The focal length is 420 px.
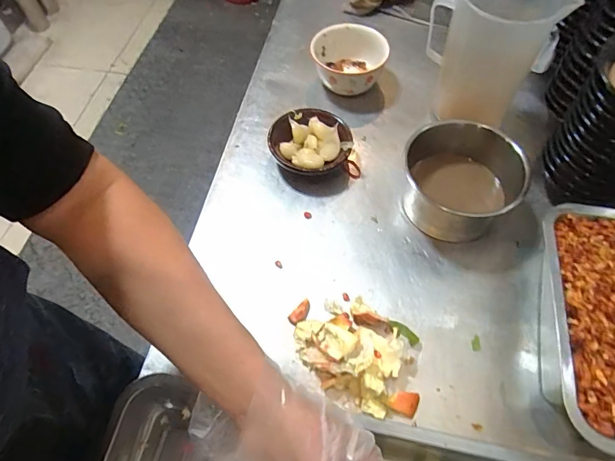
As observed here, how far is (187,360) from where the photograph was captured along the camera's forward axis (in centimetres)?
31.1

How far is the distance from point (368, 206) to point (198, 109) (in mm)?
1530

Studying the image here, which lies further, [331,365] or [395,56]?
[395,56]

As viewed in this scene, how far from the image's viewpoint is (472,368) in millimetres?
461

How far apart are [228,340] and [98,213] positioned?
0.431 ft

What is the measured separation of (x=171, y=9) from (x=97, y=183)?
2.280 metres

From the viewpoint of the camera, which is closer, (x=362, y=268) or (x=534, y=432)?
(x=534, y=432)

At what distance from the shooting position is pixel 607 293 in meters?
0.397

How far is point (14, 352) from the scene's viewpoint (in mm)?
272

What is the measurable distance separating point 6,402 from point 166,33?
2.198 metres

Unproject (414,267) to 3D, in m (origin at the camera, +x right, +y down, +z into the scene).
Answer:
(0.141, 0.050, 0.540)

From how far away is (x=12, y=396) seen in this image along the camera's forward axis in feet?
0.891

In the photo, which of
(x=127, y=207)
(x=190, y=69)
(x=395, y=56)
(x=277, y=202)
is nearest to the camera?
(x=127, y=207)

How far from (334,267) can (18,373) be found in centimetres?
34.3

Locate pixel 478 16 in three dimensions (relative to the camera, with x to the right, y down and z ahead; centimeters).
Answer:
(21.6, -27.0, 51.9)

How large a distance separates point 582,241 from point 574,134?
0.547 ft

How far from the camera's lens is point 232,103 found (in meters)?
1.913

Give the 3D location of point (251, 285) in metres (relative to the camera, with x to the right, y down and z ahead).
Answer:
(-0.071, 0.070, 0.532)

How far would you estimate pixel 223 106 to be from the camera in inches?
75.38

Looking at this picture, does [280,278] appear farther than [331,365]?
Yes

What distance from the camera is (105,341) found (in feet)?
1.927

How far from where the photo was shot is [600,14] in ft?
1.716

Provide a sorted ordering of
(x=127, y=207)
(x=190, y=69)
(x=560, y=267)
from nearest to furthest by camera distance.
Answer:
1. (x=127, y=207)
2. (x=560, y=267)
3. (x=190, y=69)
